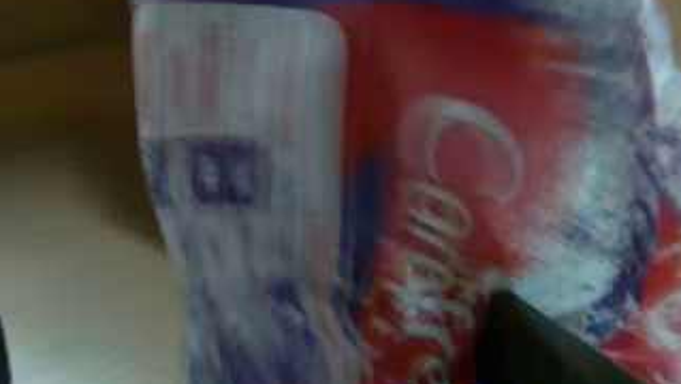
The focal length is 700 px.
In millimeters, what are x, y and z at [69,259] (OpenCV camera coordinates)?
(-63, 16, 156)

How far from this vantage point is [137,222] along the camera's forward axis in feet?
0.537

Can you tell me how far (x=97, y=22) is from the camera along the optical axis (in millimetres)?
156

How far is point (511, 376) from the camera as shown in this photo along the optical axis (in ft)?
0.300

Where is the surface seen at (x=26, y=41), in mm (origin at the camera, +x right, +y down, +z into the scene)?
(-72, -34, 149)

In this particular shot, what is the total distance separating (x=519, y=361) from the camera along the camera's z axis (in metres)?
0.088

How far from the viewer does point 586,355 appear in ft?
0.264

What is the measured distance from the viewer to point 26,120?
150 millimetres

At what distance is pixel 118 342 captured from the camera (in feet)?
0.535

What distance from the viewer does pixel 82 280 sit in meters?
0.158

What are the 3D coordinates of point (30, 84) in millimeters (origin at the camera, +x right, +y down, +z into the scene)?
(-71, -24, 150)

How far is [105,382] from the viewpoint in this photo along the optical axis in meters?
0.162
